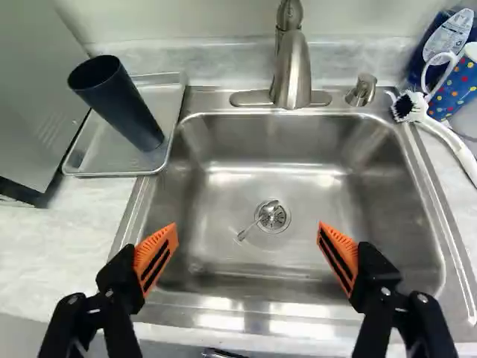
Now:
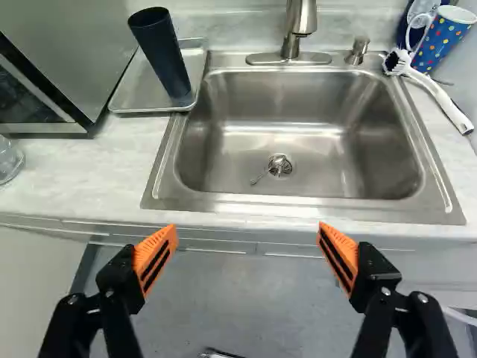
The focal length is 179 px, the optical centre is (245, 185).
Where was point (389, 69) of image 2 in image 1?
[400, 116]
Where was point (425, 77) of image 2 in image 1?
[445, 128]
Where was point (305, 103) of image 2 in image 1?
[300, 144]
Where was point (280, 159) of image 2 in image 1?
[273, 206]
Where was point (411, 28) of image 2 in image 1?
[429, 67]
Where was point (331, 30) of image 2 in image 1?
[330, 63]
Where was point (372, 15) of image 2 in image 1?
[380, 47]
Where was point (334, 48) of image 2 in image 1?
[334, 84]
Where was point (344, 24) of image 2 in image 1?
[346, 57]
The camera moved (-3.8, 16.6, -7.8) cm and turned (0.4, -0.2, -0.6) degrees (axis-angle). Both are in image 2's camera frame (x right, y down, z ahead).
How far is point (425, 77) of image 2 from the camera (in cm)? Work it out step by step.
Same point in image 1: (445, 128)
Lens distortion: too large to triangulate
Estimated depth ≈ 44.6 cm
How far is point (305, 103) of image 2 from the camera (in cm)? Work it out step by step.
Same point in image 1: (300, 144)
Lens distortion: small
Corrected for the turn = (300, 144) rotated by (-0.4, 0.2, 0.6) degrees = (301, 146)
Parallax in y = 146 − 103 = 43 px
Pixels from centre = 146 − 185 = -39 px
Depth = (focal length × move down − pixels from centre × move ahead) ÷ parallax = (179 × 16.6 − (-39) × (-7.8)) ÷ 43 = (2971.4 − 304.2) ÷ 43 = 2667.2 ÷ 43 = 62.0 cm
